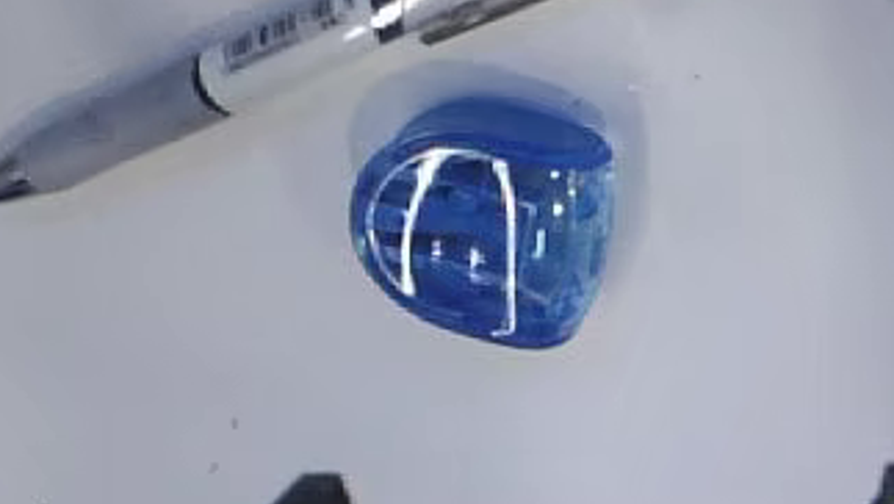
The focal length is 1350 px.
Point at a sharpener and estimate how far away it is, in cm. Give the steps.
Location: (488, 222)
Endpoints: (354, 181), (611, 239)
Size in pixels = √((611 - 354)² + (239 - 181)²) = 263 px
Physical size ≈ 4.2 cm
Depth = focal length × physical size / size in pixels = 1350 × 4.2 / 263 = 21.6 cm
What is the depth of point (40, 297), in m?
0.26
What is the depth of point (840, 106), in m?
0.21
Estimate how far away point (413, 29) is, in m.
0.21
